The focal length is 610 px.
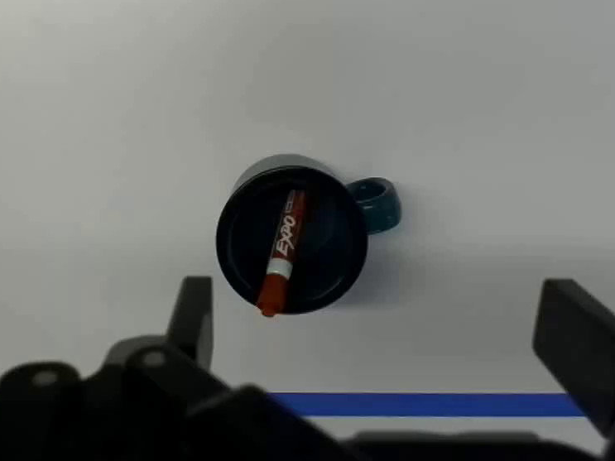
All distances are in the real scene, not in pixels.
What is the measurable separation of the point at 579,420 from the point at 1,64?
58.0cm

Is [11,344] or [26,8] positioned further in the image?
[11,344]

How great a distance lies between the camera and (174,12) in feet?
1.458

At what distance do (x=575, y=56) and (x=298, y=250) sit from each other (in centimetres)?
25.6

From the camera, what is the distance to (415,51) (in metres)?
0.468

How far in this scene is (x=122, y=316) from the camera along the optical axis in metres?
0.511

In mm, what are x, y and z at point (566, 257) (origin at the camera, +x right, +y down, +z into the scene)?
(215, 23, 528)

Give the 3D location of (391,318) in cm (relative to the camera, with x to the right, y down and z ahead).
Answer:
(7.2, 7.6, 53.3)

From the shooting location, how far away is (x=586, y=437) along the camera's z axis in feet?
1.917

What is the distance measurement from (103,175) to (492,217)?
319 millimetres

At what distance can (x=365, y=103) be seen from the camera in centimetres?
47.6

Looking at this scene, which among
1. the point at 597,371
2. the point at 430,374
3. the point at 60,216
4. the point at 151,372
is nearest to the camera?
the point at 151,372

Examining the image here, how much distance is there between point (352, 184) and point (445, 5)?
0.486 ft

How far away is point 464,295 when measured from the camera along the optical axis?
532 millimetres

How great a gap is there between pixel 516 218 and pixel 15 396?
0.472 m

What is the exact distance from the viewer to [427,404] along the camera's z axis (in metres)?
0.560

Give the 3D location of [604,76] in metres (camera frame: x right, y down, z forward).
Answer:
(0.226, -0.118, 0.486)

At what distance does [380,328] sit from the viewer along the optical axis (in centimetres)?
53.4

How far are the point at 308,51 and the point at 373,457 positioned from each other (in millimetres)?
408

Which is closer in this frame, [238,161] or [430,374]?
[238,161]

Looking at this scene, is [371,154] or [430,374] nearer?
[371,154]

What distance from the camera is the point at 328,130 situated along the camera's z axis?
480mm

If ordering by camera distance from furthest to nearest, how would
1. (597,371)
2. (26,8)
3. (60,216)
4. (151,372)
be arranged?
(60,216), (26,8), (597,371), (151,372)
